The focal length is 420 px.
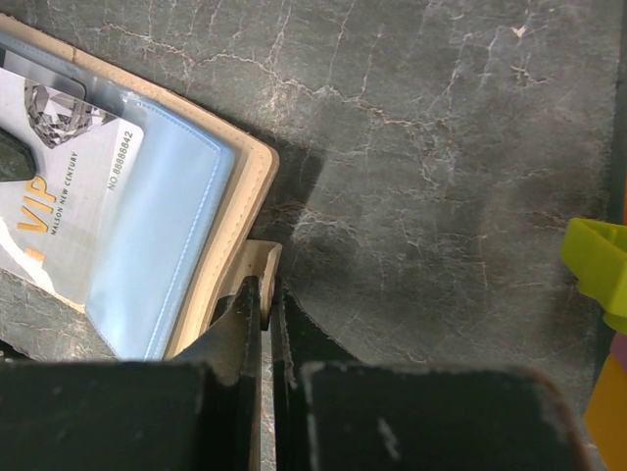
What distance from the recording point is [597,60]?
118 millimetres

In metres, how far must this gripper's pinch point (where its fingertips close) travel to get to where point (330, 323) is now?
0.026

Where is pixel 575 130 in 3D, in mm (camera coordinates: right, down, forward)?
(71, -28, 122)

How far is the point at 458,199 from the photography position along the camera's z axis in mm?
133

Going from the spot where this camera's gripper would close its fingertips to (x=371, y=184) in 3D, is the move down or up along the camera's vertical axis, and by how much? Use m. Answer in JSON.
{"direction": "up", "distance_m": 0.033}

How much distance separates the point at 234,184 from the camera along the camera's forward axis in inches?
5.23

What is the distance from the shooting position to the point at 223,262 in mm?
136

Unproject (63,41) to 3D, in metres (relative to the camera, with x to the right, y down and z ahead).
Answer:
(-0.097, -0.075, 0.155)

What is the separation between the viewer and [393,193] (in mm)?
137

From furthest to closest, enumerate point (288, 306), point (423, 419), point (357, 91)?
point (357, 91), point (288, 306), point (423, 419)

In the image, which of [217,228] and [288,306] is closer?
[288,306]

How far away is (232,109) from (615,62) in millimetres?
109

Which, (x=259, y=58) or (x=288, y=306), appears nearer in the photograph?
(x=288, y=306)

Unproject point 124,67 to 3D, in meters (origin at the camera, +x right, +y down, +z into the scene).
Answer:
(-0.070, -0.062, 0.151)

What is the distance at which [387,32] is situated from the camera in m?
0.128

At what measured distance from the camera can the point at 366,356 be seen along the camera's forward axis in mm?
150

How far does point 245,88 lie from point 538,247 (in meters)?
0.104

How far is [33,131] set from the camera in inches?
5.72

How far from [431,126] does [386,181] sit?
0.021m

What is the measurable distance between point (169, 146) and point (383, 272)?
0.082 meters

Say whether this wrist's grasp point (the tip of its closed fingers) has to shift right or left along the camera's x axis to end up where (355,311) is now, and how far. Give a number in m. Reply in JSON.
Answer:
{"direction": "right", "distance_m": 0.030}

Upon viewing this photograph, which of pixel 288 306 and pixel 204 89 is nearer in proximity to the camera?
pixel 288 306

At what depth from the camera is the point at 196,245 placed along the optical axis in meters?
0.136

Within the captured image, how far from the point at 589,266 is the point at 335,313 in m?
0.082

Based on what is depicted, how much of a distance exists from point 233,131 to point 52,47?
0.287 feet

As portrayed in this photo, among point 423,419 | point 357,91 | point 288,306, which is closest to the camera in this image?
point 423,419

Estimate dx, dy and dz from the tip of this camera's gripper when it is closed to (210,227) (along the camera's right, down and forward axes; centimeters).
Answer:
(-1.7, -2.0, -1.4)
